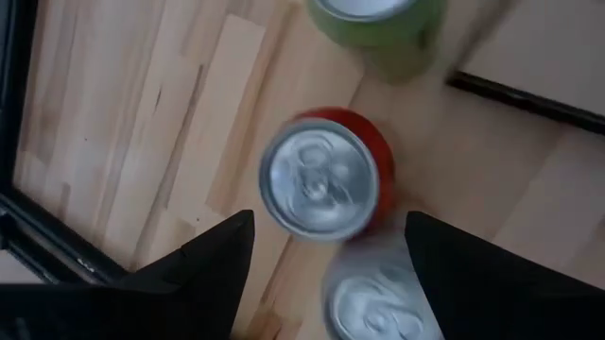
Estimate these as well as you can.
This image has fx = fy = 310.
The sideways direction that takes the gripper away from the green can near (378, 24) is left.
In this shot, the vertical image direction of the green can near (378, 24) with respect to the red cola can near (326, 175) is up.
